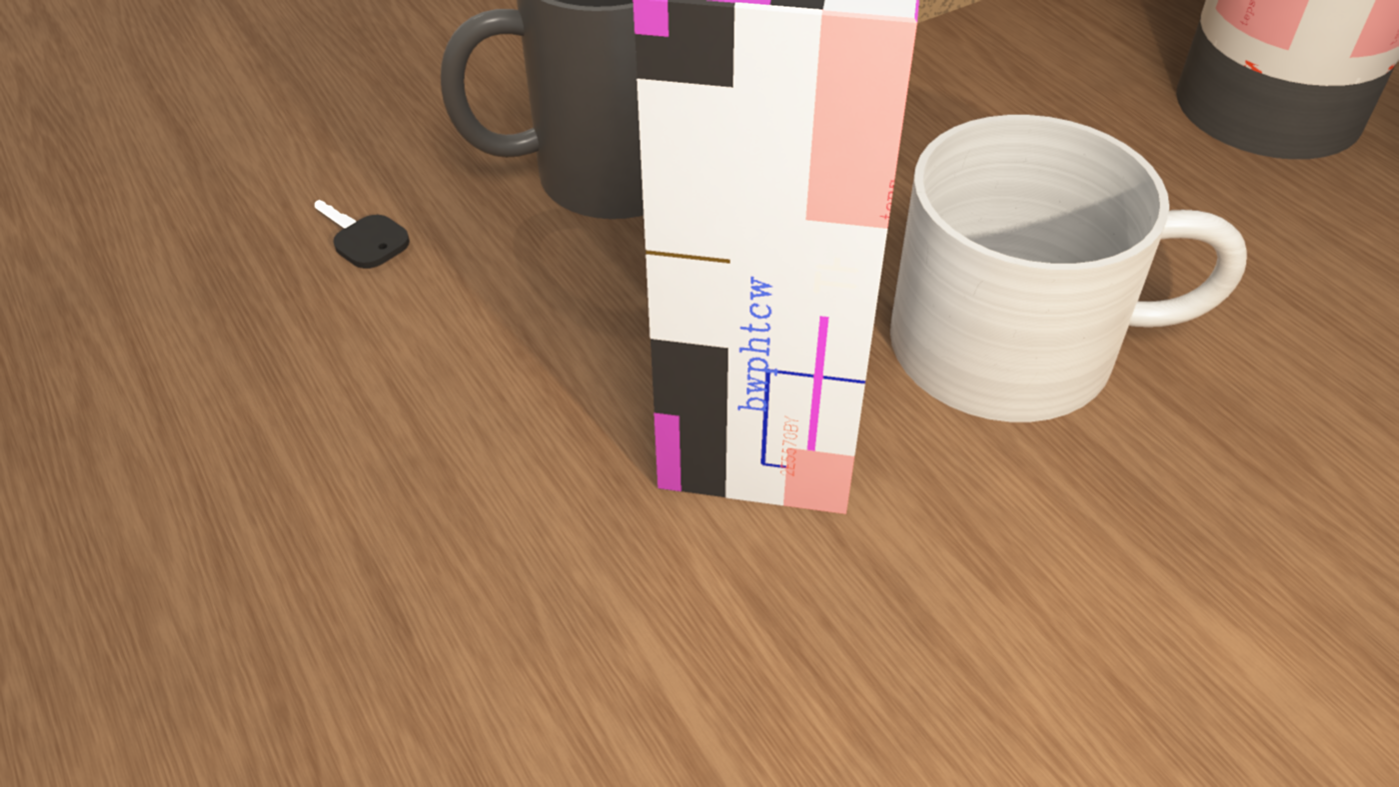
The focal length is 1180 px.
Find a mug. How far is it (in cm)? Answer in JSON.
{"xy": [1023, 311], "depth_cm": 40.4}
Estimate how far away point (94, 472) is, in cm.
43.1
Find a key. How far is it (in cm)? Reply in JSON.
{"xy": [366, 238], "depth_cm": 51.4}
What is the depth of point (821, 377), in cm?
36.7
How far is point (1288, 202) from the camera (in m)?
0.533
